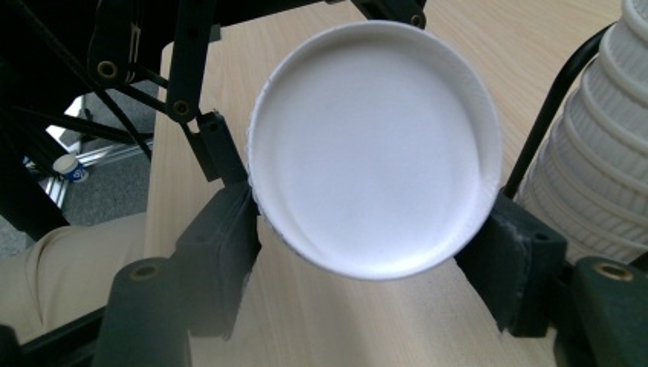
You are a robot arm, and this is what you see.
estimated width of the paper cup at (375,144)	2.2 in
